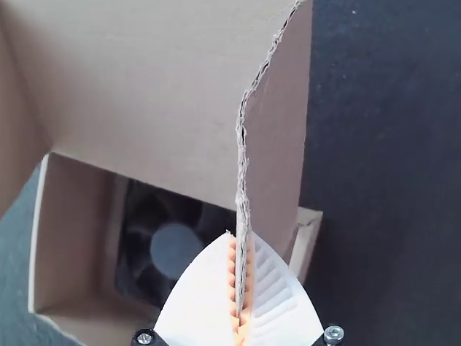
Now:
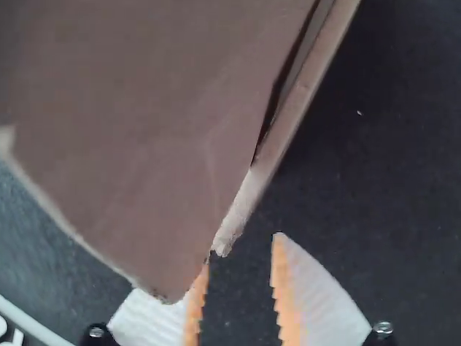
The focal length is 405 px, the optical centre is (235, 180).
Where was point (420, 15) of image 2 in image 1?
[373, 251]
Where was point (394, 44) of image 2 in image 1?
[353, 277]
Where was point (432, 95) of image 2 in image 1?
[380, 305]
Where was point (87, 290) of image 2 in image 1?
out of view
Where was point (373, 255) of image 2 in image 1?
out of view
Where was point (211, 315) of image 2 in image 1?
out of view
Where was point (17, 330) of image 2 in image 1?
out of view
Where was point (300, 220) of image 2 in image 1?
out of view
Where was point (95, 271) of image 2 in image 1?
out of view
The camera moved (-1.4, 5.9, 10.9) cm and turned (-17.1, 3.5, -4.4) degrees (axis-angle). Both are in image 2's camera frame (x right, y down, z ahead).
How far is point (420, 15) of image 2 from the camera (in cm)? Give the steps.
Match in image 1: (373, 251)
Lens distortion: too large to triangulate
Estimated depth ≈ 16.4 cm
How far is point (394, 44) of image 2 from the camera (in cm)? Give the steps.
Match in image 1: (353, 277)
Lens distortion: too large to triangulate
Estimated depth ≈ 17.3 cm
